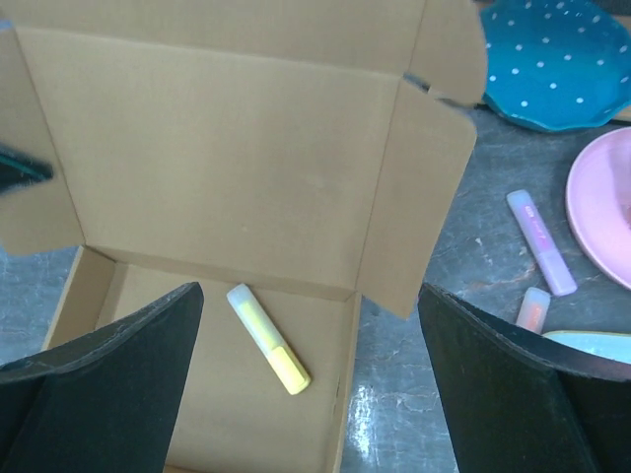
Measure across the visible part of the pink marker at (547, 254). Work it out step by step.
True span ≈ 11.6 cm
Edges: (515, 191), (567, 294)
Apparent span = √((567 - 515)² + (294 - 191)²) = 115 px
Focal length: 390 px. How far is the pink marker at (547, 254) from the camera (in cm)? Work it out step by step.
Distance from the camera = focal length × true span / apparent span = 390 × 11.6 / 115 = 39.3 cm
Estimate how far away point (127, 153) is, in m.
0.286
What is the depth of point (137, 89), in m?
0.254
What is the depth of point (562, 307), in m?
0.389
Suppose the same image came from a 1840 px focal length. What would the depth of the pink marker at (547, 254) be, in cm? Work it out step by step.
Distance from the camera = focal length × true span / apparent span = 1840 × 11.6 / 115 = 185.6 cm
